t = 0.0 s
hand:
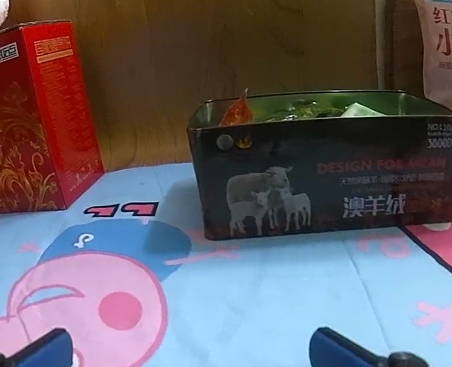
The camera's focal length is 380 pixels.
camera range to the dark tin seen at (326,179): 254 mm
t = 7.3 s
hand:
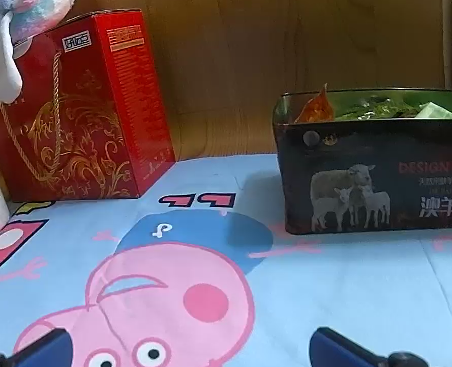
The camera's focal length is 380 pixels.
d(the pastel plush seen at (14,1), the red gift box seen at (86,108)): 169 mm
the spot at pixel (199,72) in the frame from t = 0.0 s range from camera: 444 mm
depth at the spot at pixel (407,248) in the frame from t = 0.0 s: 239 mm
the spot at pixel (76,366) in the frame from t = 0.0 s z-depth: 173 mm
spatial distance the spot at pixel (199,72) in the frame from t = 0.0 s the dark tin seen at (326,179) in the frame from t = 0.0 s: 250 mm
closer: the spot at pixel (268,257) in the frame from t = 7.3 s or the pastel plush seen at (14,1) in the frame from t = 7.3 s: The spot at pixel (268,257) in the frame from t = 7.3 s
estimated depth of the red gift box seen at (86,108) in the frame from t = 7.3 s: 363 mm
